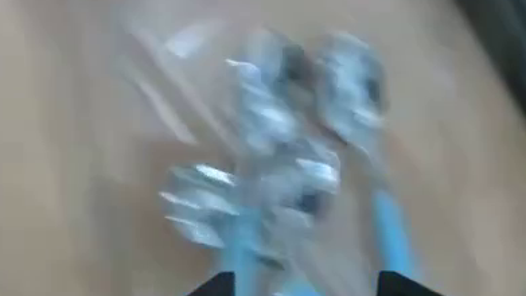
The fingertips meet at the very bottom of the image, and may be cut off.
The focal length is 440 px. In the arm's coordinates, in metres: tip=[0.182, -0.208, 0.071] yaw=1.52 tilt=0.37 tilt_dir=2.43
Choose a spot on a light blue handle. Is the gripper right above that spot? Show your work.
Light blue handle: at (393, 242)
Going straight down, the gripper lands at: (250, 244)
Error right in the picture: about 0.068 m
Error up in the picture: about -0.002 m
Picture right, in the arm's axes = (cos(yaw), sin(yaw)) = (cos(1.52), sin(1.52)) = (0.051, 0.999)
Picture up, in the arm's axes = (-sin(yaw), cos(yaw)) = (-0.999, 0.051)
Move = error right * picture right + error up * picture up = 0.068 * (0.051, 0.999) + (-0.002) * (-0.999, 0.051) = (0.005, 0.068) m
Target = tip + move = (0.182, -0.208) + (0.005, 0.068) = (0.187, -0.140) m
Length of the move = sqrt(0.005^2 + 0.068^2) = 0.068 m
Lined up (within 0.02 m)? 0.068 >= 0.02, so no
